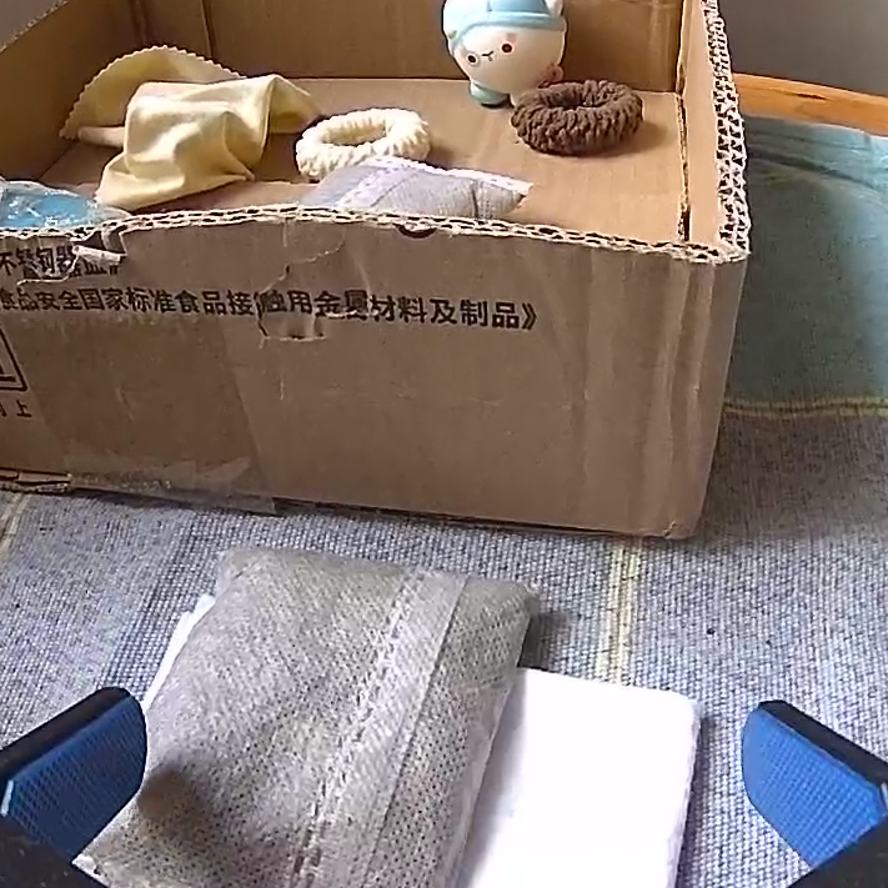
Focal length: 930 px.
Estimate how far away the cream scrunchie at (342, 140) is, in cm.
31.2
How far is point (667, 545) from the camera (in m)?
0.207
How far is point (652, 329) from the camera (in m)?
0.161
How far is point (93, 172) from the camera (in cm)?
32.3
